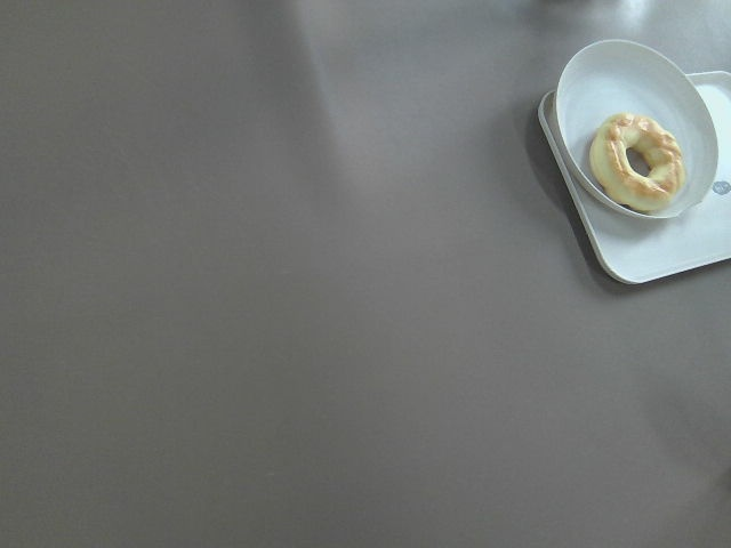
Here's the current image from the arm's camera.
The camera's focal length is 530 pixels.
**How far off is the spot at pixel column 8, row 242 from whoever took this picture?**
39.3 centimetres.

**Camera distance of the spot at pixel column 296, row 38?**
51.7 centimetres.

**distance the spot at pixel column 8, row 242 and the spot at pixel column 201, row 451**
21.1 centimetres.

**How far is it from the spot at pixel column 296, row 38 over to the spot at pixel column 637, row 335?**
43.2 centimetres.

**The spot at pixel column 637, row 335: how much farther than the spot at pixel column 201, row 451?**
12.0 centimetres.

